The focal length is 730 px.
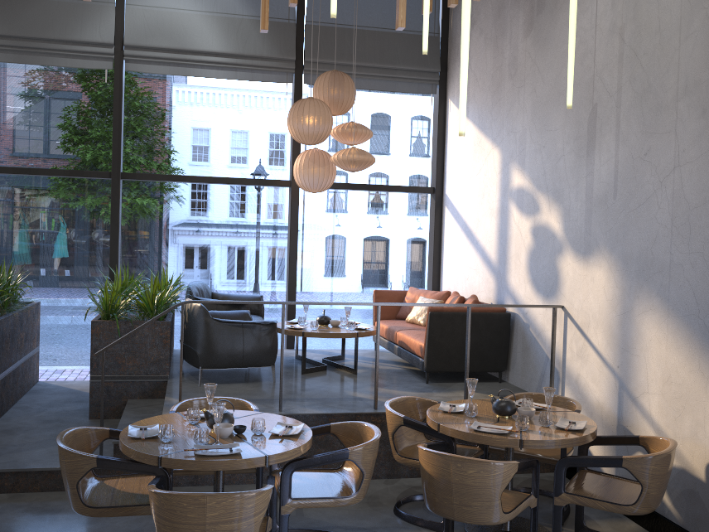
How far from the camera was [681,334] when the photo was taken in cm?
471

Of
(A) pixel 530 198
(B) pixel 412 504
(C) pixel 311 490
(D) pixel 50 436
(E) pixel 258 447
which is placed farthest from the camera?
(A) pixel 530 198

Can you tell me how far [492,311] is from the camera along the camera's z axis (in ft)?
23.1

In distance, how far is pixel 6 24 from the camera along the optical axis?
801 centimetres

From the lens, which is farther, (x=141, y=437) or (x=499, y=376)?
(x=499, y=376)

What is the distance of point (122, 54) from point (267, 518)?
6.23m

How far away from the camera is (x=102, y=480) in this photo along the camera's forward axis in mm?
4350

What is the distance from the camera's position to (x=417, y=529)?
486 cm

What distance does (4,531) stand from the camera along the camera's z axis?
4594 mm

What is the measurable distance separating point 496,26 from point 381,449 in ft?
14.9

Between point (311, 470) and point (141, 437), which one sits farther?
point (311, 470)

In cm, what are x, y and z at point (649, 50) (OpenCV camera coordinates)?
(205, -149, 509)

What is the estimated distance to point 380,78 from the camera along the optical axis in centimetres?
897

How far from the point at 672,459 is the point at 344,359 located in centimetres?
445

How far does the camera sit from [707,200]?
449cm

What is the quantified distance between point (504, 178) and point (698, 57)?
2.91 m

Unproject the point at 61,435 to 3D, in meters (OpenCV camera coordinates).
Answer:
(-1.62, 0.94, 4.07)

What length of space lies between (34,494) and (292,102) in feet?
17.5

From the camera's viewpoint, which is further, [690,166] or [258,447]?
[690,166]

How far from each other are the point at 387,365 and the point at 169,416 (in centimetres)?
372

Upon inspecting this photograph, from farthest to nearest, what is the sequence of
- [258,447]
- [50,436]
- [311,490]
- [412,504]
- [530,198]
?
[530,198], [50,436], [412,504], [311,490], [258,447]

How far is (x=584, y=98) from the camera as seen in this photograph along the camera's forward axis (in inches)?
233

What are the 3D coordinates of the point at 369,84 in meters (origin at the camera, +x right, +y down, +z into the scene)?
(0.19, -2.23, 8.98)
